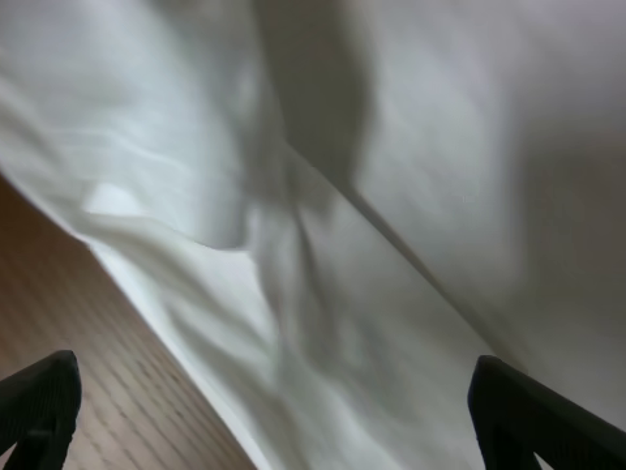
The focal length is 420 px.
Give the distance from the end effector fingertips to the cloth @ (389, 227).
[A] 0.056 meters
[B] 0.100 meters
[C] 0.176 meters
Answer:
B
